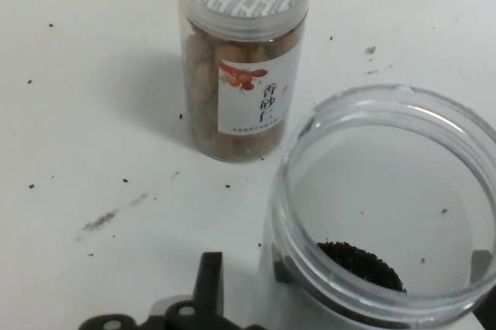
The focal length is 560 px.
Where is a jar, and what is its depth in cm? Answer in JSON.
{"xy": [241, 29], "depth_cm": 25.1}
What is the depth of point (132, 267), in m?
0.311
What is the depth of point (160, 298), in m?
0.304
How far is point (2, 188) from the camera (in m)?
0.329
